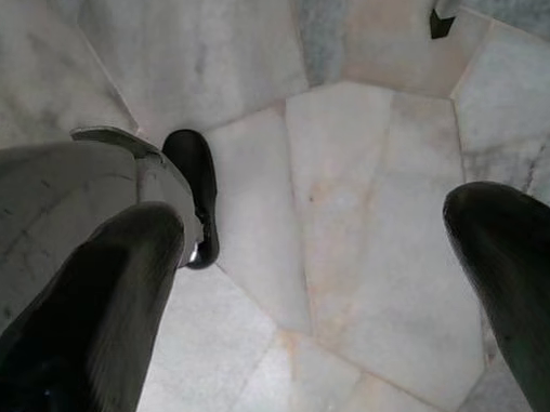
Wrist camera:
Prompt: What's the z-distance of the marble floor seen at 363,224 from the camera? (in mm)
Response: 631 millimeters or so.

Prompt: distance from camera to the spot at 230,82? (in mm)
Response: Maybe 592 millimeters.

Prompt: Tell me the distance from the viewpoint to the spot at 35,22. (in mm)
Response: The depth is 567 millimeters.

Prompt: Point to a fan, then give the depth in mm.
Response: I don't see any fan in this image.

